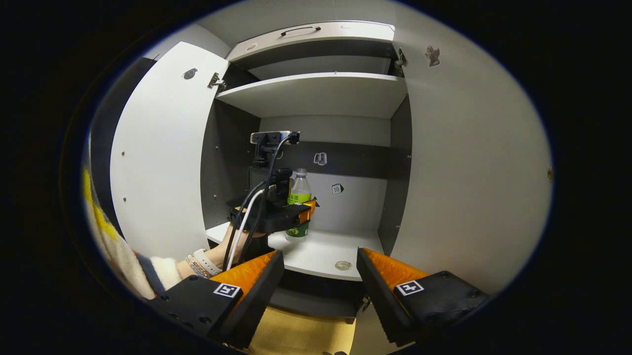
[request] closest to cam between the coaster at (342, 265) and pixel (375, 231)?
[reply] The nearer one is the coaster at (342, 265).
[request] hey which is further back, pixel (292, 285) or pixel (421, 186)
[reply] It would be pixel (292, 285).
[request] Pixel (303, 140) — depth?
[reply] Estimated at 52.7 cm.
[request] How much further from the lens than pixel (371, 248) is pixel (246, 119)?
[reply] Close to 10.9 cm.
[request] How far back from the lens is pixel (429, 181)?
[reply] Its depth is about 15.8 cm.
[request] Determine the distance from the coaster at (342, 265) to pixel (303, 140).
[reply] ~44.6 cm
